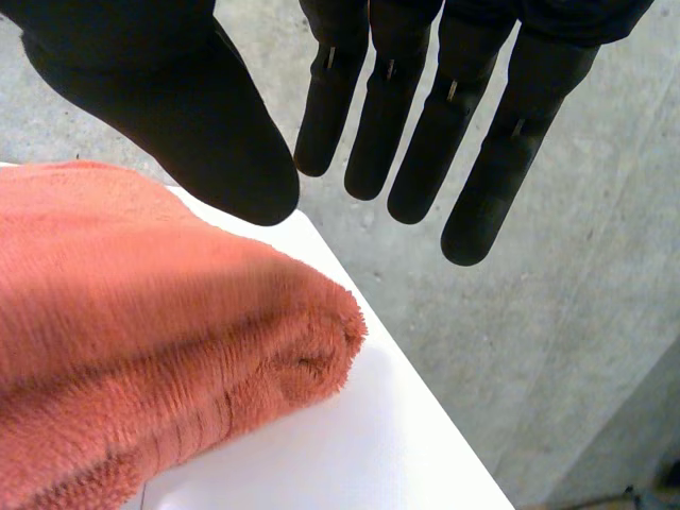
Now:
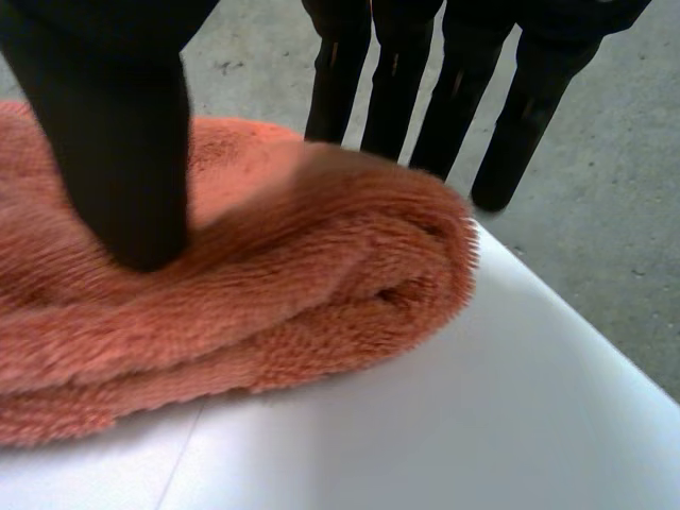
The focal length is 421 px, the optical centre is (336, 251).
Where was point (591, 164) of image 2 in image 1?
[437, 207]
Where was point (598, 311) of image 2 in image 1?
[436, 328]
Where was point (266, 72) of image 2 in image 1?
hidden
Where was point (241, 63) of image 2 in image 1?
hidden
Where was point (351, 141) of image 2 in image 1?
hidden
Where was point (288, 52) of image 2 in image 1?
hidden
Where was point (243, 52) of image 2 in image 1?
hidden
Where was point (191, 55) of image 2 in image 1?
hidden
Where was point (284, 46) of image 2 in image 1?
hidden
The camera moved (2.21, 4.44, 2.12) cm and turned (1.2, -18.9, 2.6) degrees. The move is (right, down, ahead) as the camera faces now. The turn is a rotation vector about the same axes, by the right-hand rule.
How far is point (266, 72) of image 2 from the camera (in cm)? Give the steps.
Same point in image 1: hidden, so can't triangulate
Depth by eye ≈ 47.7 cm
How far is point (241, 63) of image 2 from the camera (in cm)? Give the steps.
Same point in image 1: hidden, so can't triangulate
Depth by eye ≈ 47.3 cm
